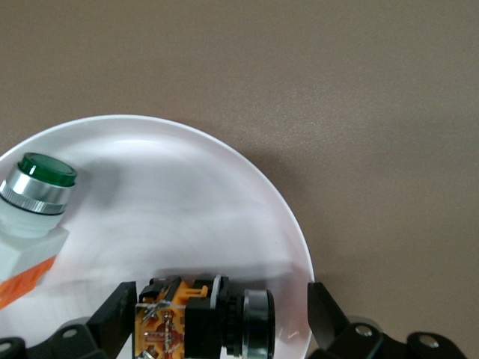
Suppose something hits the orange switch at (201, 325) on the side opposite the white-and-green component at (33, 202). Does the orange switch at (201, 325) move left or right in the image?
Answer:
Left
A tight bounding box around the white-and-green component at (33, 202) must grow to also include the orange switch at (201, 325). Which side edge has to be pushed outward, the right or left one?
Answer:
Right
Starting a slow upward pan at the bottom of the picture, which would a viewer see before the other: the orange switch at (201, 325) or the white-and-green component at (33, 202)?
Answer:
The orange switch
